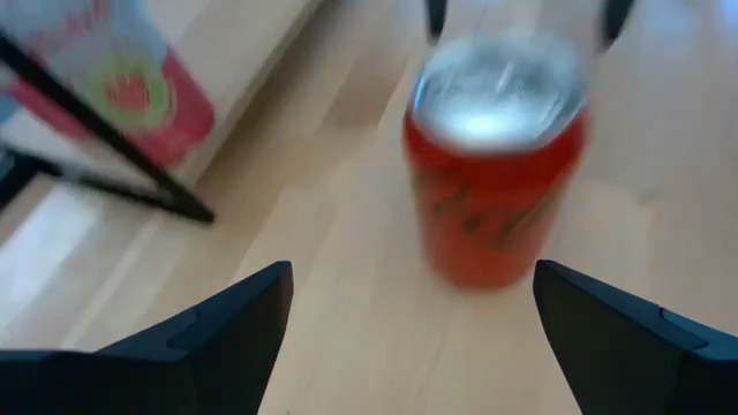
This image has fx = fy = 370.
Is pixel (37, 78) or is pixel (173, 272) the farther one from the camera? In terms of distance to the camera, between pixel (37, 78) and pixel (173, 272) the larger belongs to pixel (173, 272).
Is pixel (650, 385) or is pixel (276, 144) the farther one from the camera? In terms of distance to the camera, between pixel (650, 385) and pixel (276, 144) the larger belongs to pixel (276, 144).
Is pixel (376, 292) or is pixel (313, 189) the farther one from the camera? In terms of distance to the camera, between pixel (376, 292) and pixel (313, 189) the larger belongs to pixel (313, 189).
